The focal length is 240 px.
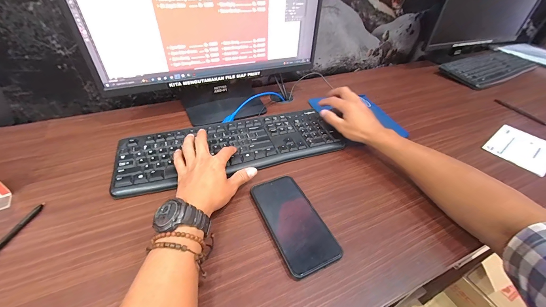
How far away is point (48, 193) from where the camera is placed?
391 millimetres

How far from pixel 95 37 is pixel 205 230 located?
1.318 ft

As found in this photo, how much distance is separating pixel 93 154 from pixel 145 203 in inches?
7.15

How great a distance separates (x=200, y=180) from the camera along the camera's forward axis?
0.34 metres

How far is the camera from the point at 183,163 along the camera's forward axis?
39.0 centimetres

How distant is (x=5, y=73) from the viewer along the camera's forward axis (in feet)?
1.61

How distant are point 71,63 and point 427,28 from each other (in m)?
1.16

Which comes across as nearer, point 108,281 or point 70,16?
point 108,281

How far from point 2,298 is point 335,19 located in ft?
2.88

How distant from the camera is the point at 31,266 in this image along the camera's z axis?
0.990ft

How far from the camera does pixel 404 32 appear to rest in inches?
34.84

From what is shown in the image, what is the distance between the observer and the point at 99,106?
0.60m

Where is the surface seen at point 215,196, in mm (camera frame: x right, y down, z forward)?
(-83, 61, 339)

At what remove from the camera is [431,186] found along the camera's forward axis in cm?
38.4

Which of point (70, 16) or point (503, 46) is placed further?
point (503, 46)

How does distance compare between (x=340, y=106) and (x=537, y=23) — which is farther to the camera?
(x=537, y=23)

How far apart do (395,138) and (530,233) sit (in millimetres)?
210

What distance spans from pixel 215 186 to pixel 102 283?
17.7cm

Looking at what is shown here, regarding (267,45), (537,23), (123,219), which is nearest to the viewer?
(123,219)

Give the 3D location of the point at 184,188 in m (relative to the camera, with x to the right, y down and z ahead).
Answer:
(-0.126, 0.050, 0.338)

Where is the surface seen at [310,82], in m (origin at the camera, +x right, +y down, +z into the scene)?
(0.114, -0.216, 0.722)

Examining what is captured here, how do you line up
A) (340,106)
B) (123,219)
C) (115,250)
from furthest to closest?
1. (340,106)
2. (123,219)
3. (115,250)

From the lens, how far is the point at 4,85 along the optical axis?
1.645 ft
